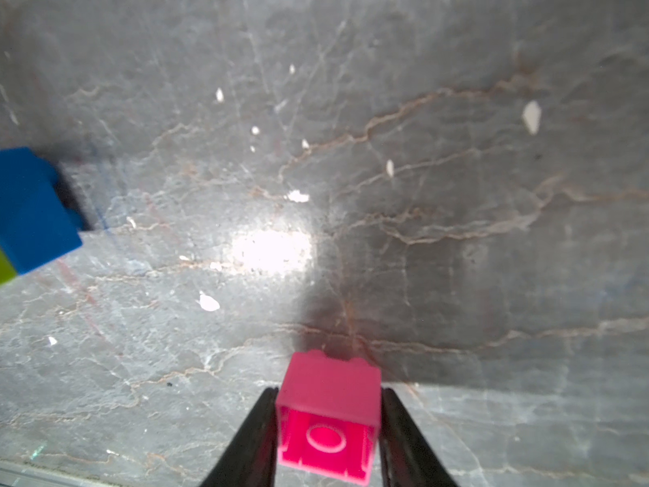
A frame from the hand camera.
Question: Verify: point (100, 383) has smaller depth from the camera than point (352, 141). Return a boolean.
Answer: False

Question: How much distance separates the camera from point (49, 255), in cm?
Answer: Approximately 9.0 centimetres.

Question: Find out if point (14, 223) is farther than 6 centimetres from the camera
Return a boolean.
Answer: True

Question: which one is more distant the pink brick @ (328, 425) or point (647, 195)
Answer: The pink brick @ (328, 425).

Question: From where this photo was taken, how far away is point (76, 256), in cm?
Answer: Approximately 11.0 centimetres.

Question: Any idea how far point (374, 88) is from the pink brick @ (328, 425), in cm?
Answer: Approximately 9.1 centimetres.

